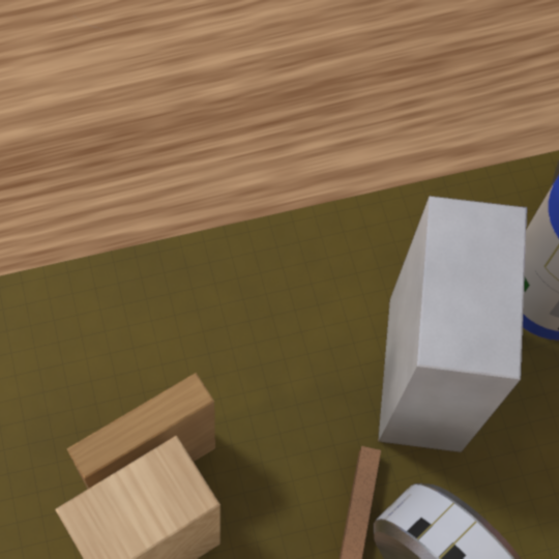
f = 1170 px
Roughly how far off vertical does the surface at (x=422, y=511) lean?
47 deg
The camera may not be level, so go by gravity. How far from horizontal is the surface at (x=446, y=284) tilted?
0 deg
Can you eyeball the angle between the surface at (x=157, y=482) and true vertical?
90 deg
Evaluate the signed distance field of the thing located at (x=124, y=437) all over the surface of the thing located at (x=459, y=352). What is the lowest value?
90 millimeters
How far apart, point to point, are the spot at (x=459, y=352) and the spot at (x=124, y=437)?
160 millimeters
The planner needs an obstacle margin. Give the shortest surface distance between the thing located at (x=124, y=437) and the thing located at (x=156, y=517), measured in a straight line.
8 millimeters
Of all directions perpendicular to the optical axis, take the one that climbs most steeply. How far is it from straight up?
68 deg
